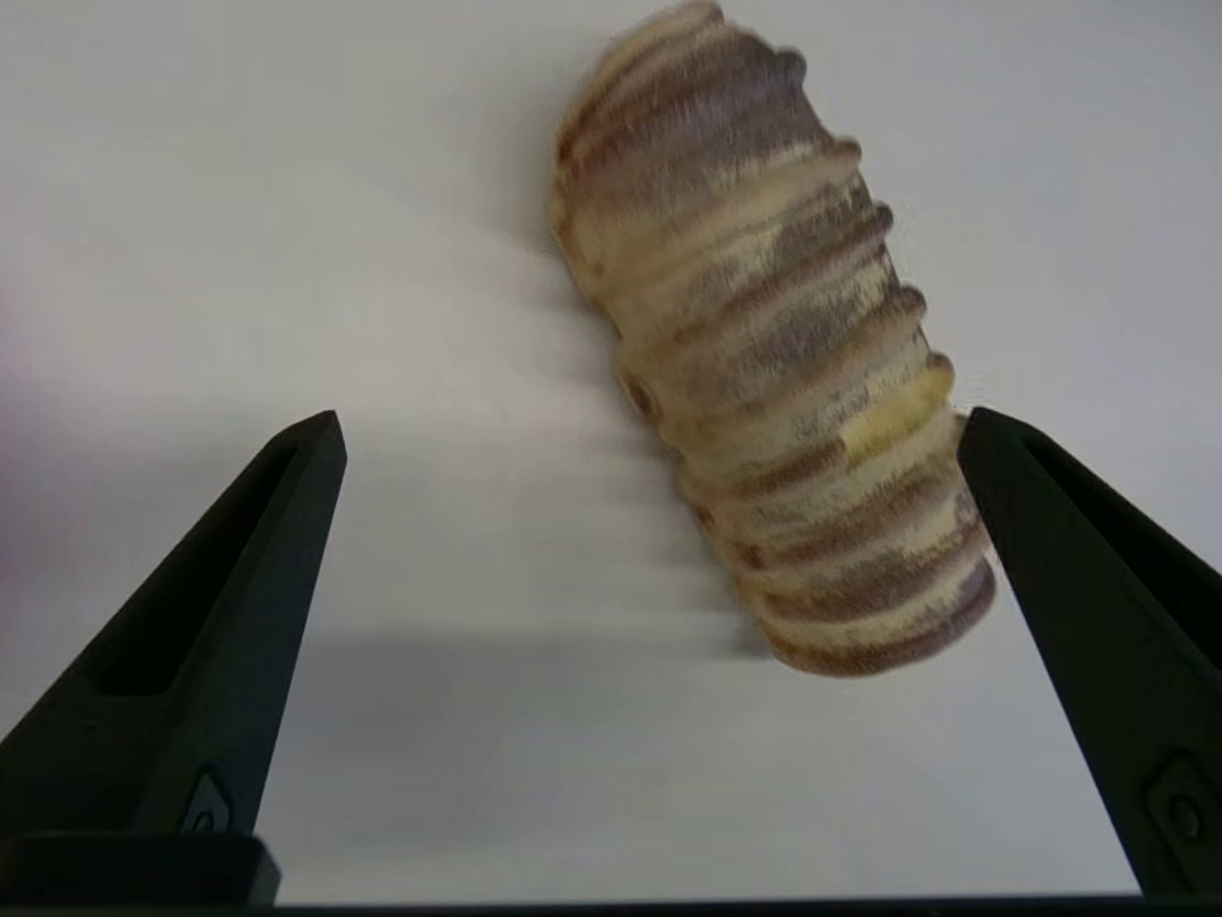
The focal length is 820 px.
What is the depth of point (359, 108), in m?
0.176
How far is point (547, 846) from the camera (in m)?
0.190
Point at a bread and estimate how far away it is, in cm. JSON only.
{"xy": [722, 220], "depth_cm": 15.6}
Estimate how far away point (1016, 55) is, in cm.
24.5
